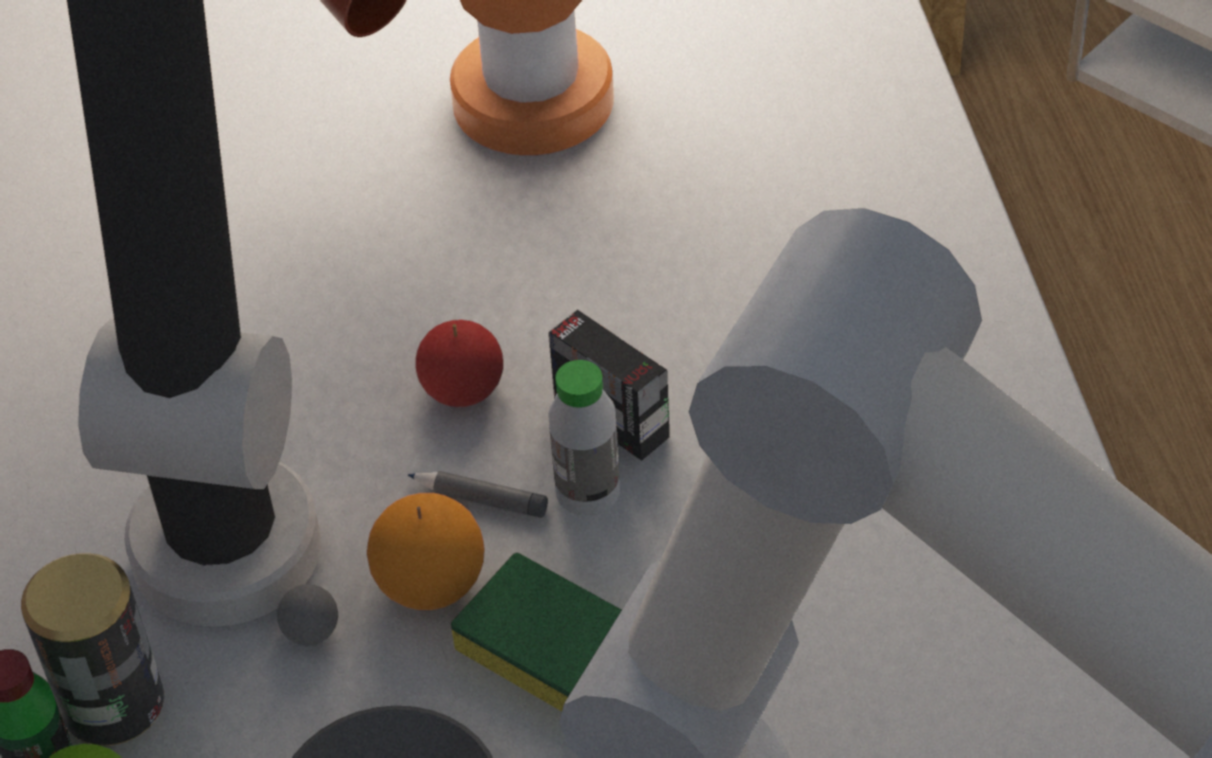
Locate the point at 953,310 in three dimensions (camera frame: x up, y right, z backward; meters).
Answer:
(0.031, 0.158, -1.076)

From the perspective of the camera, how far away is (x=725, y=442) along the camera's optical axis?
1.079 metres

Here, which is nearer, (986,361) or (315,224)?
(986,361)

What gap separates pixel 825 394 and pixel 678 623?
0.258 meters

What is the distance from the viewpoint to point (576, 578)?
156.8 centimetres

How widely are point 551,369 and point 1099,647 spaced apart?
0.681m

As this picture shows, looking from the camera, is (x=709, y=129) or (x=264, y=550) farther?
(x=709, y=129)

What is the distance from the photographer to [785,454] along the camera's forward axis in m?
1.064

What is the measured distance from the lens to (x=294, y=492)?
1.583 m

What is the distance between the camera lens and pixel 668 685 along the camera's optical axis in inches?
50.55

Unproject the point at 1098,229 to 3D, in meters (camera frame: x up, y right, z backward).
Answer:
(0.165, 0.545, -2.610)

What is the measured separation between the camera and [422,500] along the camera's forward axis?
5.018 feet

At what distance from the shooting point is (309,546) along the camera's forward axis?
5.116 ft

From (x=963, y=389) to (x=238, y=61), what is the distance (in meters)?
1.032

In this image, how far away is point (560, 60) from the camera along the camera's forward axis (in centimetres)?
181.4

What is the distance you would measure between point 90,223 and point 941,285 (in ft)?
3.038

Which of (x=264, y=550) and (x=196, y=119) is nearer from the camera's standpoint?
(x=196, y=119)
